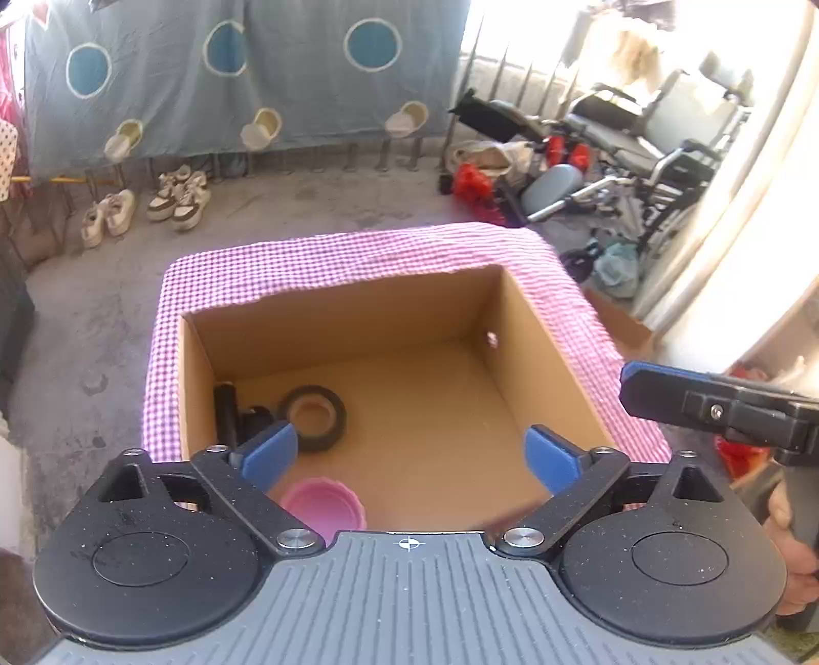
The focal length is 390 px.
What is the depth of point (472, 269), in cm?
35.0
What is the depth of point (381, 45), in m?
1.052
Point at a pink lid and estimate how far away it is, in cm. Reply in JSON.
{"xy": [325, 504], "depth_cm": 28.9}
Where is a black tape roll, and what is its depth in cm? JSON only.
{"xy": [314, 417], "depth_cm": 33.5}
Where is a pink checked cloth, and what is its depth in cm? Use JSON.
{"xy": [359, 256], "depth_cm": 49.3}
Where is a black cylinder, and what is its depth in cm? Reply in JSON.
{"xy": [227, 409], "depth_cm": 31.3}
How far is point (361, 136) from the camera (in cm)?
133.9
